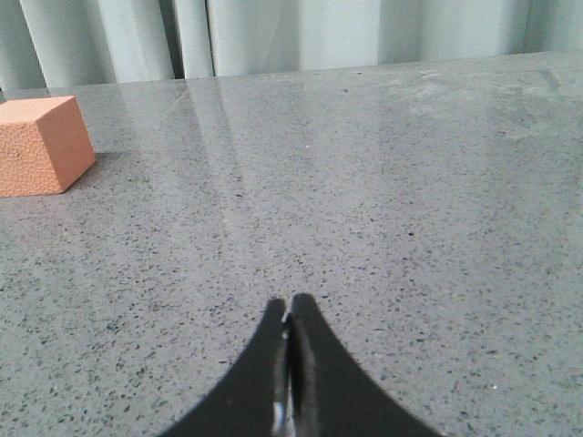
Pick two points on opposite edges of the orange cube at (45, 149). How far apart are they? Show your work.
Physical size ≈ 7.8 cm
Endpoints: (42, 99), (48, 193)
Size in pixels = √((48 - 42)² + (193 - 99)²) = 94 px
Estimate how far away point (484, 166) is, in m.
0.33
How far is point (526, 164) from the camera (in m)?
0.33
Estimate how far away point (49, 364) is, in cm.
20.3
